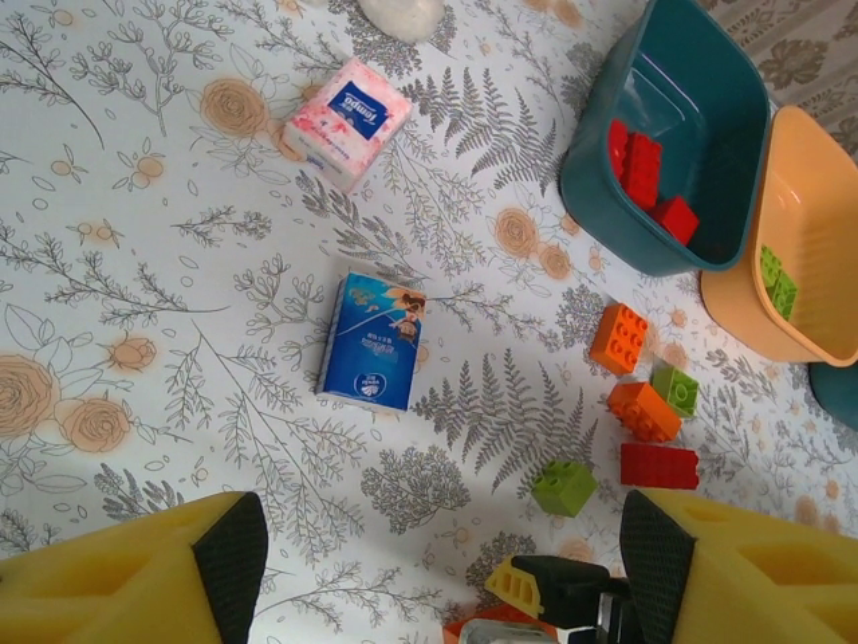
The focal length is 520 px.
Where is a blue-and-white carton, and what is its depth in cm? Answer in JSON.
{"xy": [374, 344], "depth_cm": 30.6}
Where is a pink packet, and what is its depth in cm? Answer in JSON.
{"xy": [349, 118], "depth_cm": 32.6}
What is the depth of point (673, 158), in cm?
50.7
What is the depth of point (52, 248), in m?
0.267
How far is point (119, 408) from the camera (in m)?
0.268
